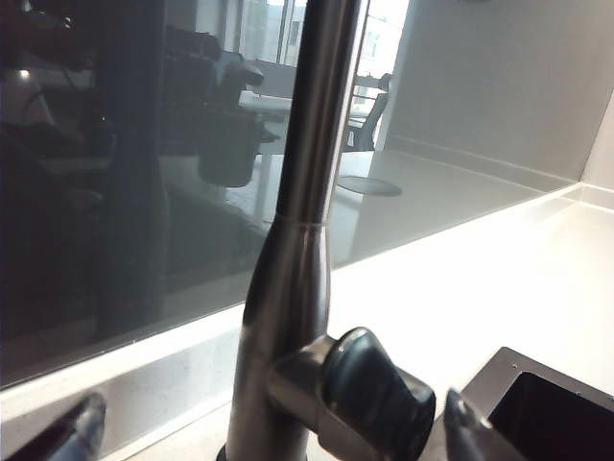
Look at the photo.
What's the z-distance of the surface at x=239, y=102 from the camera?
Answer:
Roughly 0.242 metres from the viewpoint.
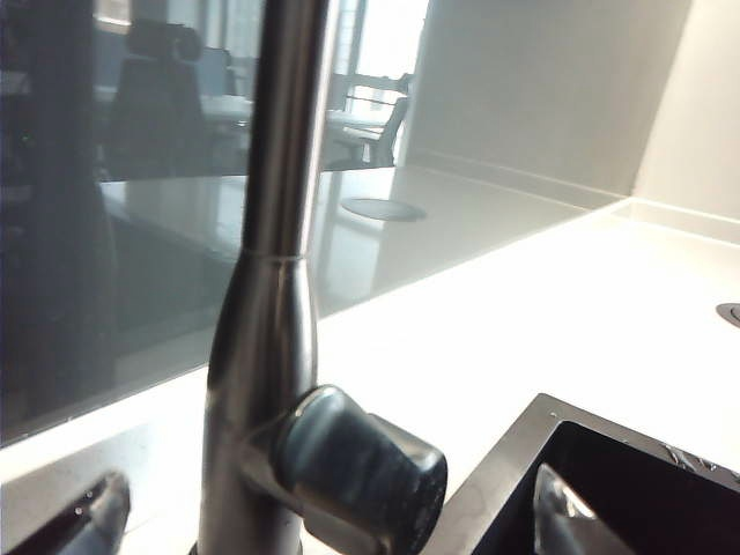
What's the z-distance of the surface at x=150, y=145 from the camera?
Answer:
Roughly 0.217 metres from the viewpoint.
